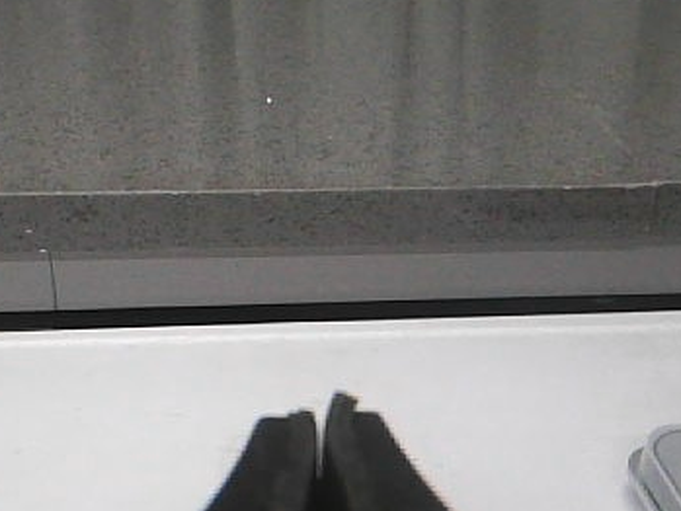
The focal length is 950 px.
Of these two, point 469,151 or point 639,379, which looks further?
point 469,151

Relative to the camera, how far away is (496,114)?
68.9 cm

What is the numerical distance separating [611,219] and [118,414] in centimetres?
32.0

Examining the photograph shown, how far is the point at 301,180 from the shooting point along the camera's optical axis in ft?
1.901

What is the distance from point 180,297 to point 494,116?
25.9cm

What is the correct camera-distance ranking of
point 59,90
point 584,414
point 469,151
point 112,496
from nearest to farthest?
point 112,496, point 584,414, point 469,151, point 59,90

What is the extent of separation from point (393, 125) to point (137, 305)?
0.214 meters

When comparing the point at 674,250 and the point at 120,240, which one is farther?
the point at 674,250

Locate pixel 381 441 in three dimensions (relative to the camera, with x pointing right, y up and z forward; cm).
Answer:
(0.5, -2.1, 11.0)

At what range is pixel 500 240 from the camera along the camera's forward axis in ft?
1.970

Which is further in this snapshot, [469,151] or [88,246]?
[469,151]

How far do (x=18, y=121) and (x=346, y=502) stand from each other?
60.4 centimetres

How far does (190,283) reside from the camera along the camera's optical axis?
1.969 feet

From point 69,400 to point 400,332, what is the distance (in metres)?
0.209

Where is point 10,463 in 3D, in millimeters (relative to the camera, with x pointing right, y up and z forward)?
(-170, -107, 491)

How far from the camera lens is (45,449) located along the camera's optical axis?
0.501 metres

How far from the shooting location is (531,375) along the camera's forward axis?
57.7 cm

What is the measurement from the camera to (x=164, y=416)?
53.0 centimetres

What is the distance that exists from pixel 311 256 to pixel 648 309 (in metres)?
0.236

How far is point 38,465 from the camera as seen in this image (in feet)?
1.610

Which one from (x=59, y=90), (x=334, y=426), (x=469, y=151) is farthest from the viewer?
(x=59, y=90)

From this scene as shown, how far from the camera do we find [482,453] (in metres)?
0.514

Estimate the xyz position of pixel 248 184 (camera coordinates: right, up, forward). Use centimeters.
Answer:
(-5.5, 4.3, 57.4)
